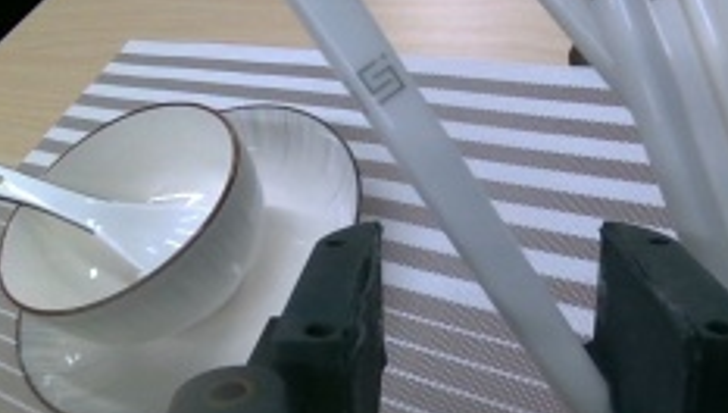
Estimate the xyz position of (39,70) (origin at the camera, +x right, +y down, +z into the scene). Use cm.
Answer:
(-26.2, -11.0, 58.2)

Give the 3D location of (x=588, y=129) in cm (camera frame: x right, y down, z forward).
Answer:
(11.0, -3.7, 32.2)

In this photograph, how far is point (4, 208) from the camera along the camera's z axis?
47.2 cm

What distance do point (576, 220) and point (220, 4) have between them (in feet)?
1.177

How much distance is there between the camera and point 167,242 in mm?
322

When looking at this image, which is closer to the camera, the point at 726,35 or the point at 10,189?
the point at 726,35

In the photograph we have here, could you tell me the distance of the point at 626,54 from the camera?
0.109 meters

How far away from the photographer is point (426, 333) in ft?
0.938

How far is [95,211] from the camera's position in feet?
1.071

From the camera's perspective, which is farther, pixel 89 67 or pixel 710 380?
pixel 89 67

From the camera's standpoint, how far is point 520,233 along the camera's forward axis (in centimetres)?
29.9

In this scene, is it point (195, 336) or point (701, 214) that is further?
point (195, 336)

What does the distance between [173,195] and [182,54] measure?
0.680 feet

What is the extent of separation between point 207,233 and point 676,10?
199 millimetres

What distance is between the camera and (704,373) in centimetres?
7.0

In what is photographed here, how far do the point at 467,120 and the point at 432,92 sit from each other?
35 millimetres

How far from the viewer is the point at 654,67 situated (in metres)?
0.109
